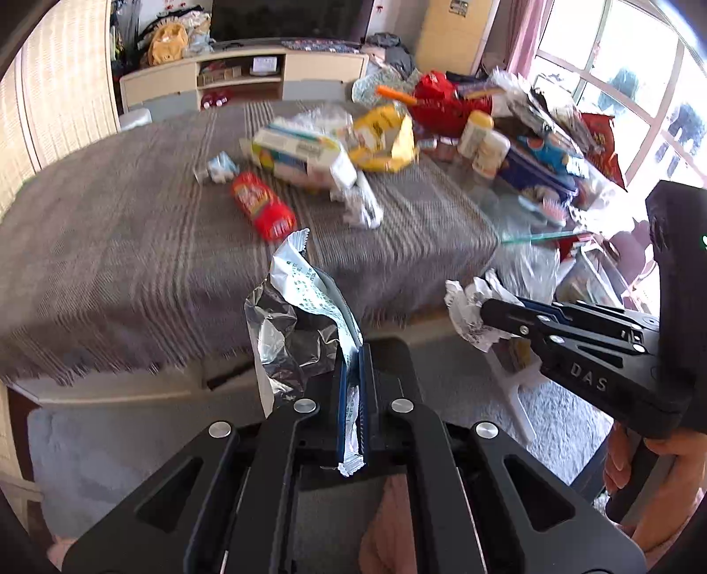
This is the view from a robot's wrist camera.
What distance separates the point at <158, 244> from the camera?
~217 mm

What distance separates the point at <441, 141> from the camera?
~509 mm

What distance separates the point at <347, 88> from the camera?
~1318 mm

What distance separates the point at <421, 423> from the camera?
~67 mm

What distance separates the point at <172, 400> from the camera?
~421 mm

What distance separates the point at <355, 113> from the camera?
~511 mm

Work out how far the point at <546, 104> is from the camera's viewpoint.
~418 mm

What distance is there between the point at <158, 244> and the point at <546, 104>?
~788 mm

